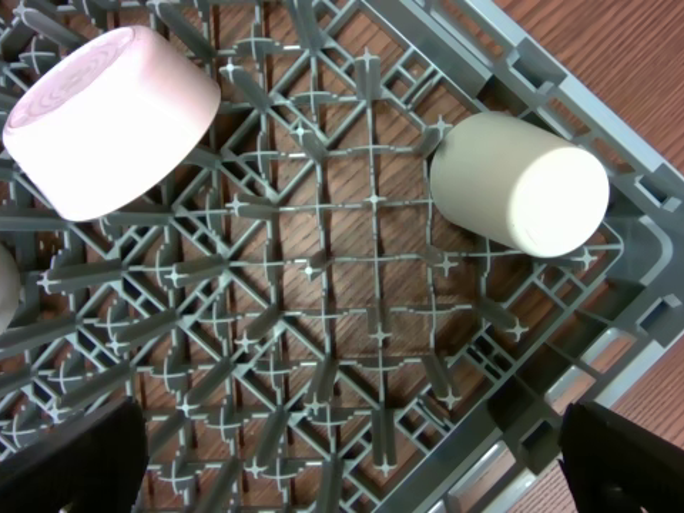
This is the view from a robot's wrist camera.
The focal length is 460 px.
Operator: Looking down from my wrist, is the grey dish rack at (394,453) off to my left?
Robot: Nope
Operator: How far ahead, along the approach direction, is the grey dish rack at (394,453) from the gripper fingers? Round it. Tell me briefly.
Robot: About 14 cm, forward only.
